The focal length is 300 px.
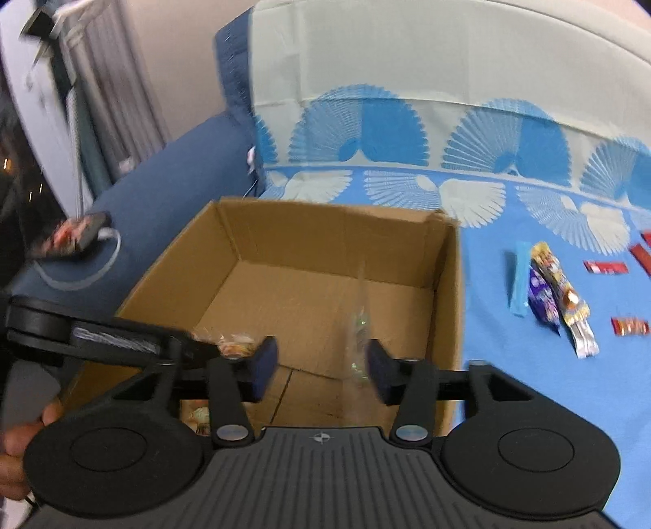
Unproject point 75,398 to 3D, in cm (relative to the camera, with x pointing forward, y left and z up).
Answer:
(18.2, 21.6, -10.9)

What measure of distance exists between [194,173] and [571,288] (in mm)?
569

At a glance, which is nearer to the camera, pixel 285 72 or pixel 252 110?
pixel 285 72

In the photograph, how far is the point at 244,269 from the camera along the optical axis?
1.317 feet

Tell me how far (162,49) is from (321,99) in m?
0.638

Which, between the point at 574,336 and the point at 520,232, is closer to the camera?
the point at 574,336

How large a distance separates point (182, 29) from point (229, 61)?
37.3 cm

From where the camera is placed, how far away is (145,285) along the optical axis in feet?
0.877

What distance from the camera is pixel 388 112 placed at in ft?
1.607

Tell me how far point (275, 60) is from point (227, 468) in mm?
618

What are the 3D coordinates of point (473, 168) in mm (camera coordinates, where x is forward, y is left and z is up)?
(499, -280, 195)

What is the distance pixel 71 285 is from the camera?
252 millimetres

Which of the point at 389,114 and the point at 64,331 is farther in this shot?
the point at 389,114

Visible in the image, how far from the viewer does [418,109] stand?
470 mm

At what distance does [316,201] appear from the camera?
552mm

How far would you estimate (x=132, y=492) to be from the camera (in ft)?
0.110

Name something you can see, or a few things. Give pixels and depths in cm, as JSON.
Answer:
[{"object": "light blue bar", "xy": [519, 281], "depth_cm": 33.2}]

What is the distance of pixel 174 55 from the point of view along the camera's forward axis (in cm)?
67.0
